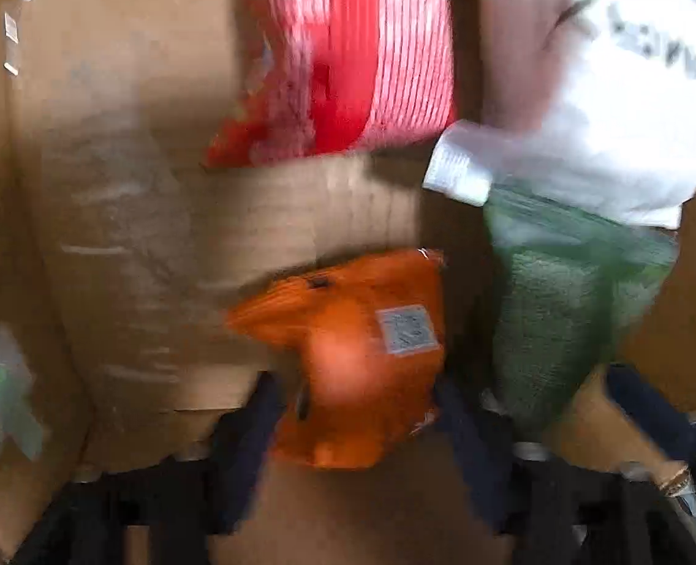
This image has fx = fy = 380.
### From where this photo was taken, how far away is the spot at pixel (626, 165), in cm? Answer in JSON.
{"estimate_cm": 8}

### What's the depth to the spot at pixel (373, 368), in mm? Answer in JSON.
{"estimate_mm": 120}

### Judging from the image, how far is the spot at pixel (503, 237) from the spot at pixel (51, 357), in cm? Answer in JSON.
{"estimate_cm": 18}

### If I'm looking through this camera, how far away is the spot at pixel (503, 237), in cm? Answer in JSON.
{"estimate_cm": 11}

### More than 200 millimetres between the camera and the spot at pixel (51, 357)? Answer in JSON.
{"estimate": false}

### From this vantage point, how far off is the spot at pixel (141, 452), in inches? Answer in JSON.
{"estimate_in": 6}

